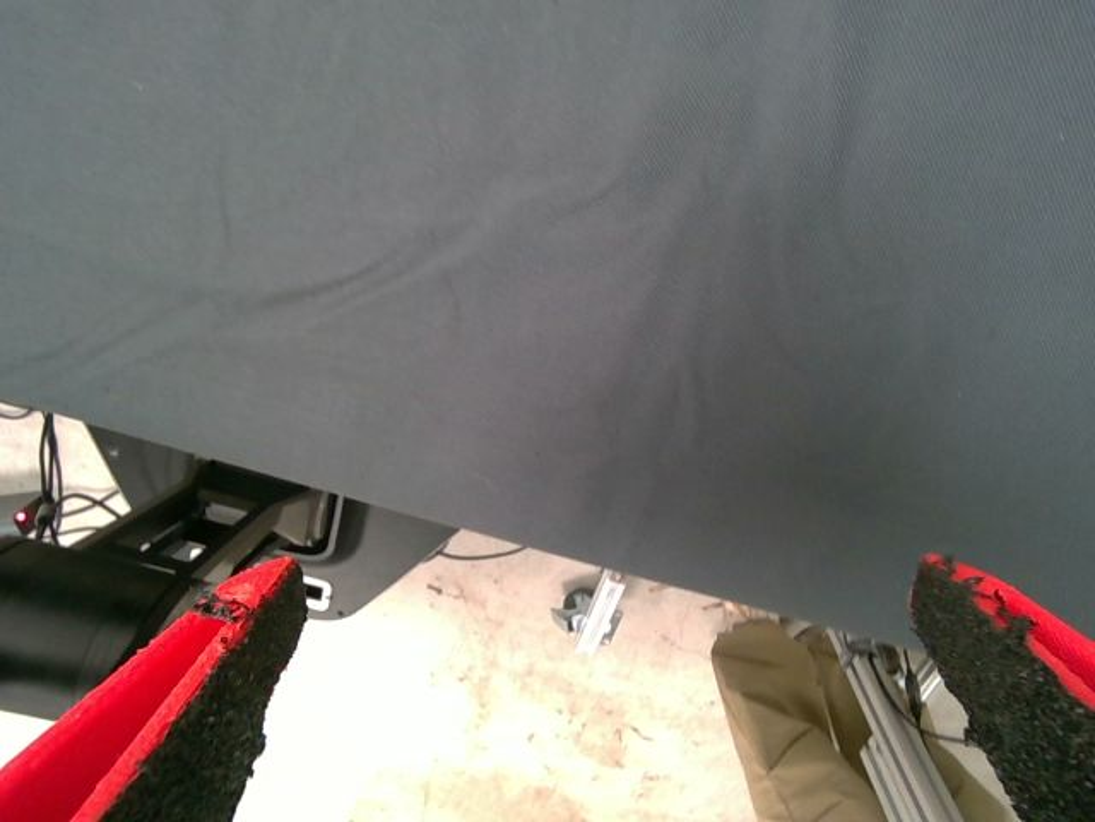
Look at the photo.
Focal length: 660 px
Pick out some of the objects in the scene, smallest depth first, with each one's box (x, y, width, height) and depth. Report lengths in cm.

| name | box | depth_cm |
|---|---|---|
| black cylinder | [0, 538, 186, 181] | 48.4 |
| black metal bracket | [89, 426, 368, 194] | 96.4 |

